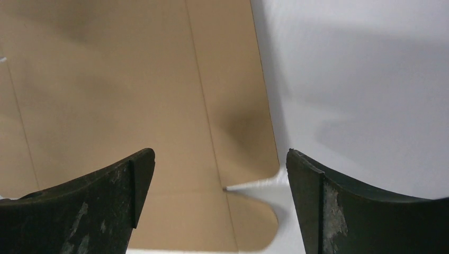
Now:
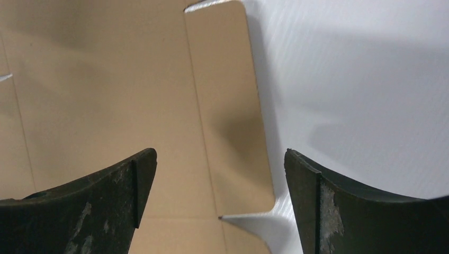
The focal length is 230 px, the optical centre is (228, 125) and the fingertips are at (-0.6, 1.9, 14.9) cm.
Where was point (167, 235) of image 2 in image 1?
[171, 210]
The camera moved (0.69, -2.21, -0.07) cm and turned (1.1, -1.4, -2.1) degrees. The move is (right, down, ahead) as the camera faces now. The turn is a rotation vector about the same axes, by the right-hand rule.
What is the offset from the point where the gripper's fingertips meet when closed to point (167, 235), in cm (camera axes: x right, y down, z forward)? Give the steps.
Same point in image 1: (171, 210)
Lens distortion: small
Without the rotation = (171, 210) rotated by (-1.1, 1.4, 2.1) degrees = (173, 212)
Shift in y = 212 − 235 = -23 px
Pixels from centre = 212 − 125 = 87 px
Depth = (focal length × move down − pixels from centre × move ahead) / shift = (230 × (-2.21) − 87 × (-0.07)) / (-23) = (-508.3 − (-6.09)) / (-23) = -502.21 / (-23) = 21.8 cm
Right of the camera = (x − centre x) × depth / focal length = (167 − 228) × 21.8 / 230 = -5.8 cm
Down from the camera = (y − centre y) × depth / focal length = (235 − 125) × 21.8 / 230 = 10.4 cm
Offset = (right, down, depth) − fingertips = (-5.8, 10.4, 21.8) − (-0.6, 1.9, 14.9) = (-5.2, 8.5, 6.9) cm
If I closed now, would that point be between the fingertips? no
